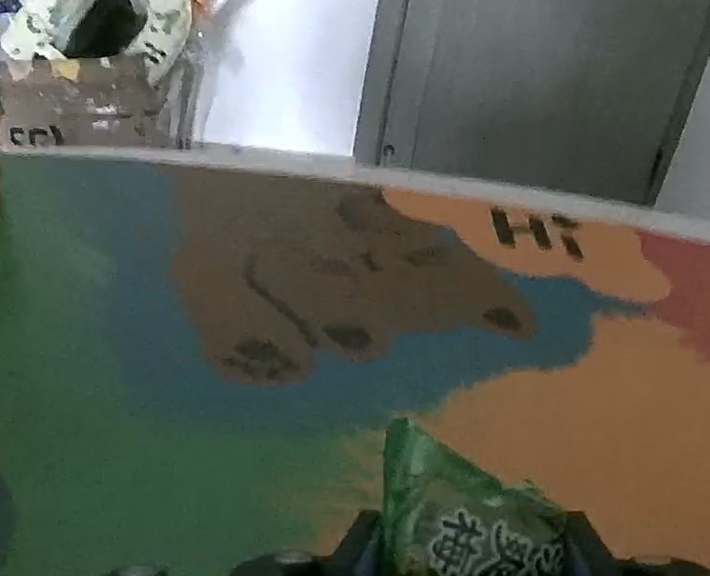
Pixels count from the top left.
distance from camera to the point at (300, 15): 170 centimetres.
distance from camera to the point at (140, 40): 144 centimetres.
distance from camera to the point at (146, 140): 159 centimetres.
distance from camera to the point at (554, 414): 27 centimetres.
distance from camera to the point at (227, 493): 22 centimetres.
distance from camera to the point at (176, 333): 29 centimetres.
